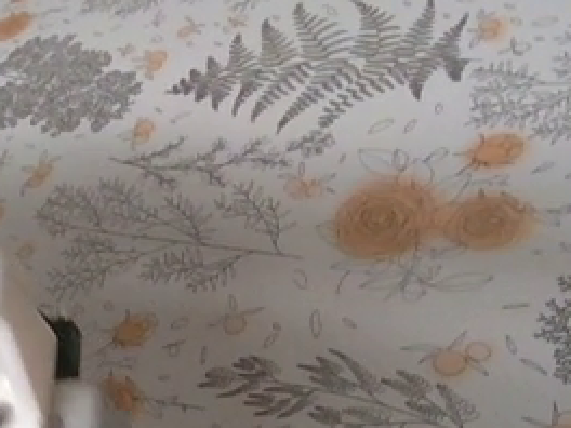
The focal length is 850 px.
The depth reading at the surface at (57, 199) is 44.3 cm.
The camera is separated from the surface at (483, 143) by 38.8 cm.
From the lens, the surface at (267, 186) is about 40.6 cm away.
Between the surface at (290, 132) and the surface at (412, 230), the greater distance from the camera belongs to the surface at (290, 132).
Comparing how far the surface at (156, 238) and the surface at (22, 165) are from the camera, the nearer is the surface at (156, 238).
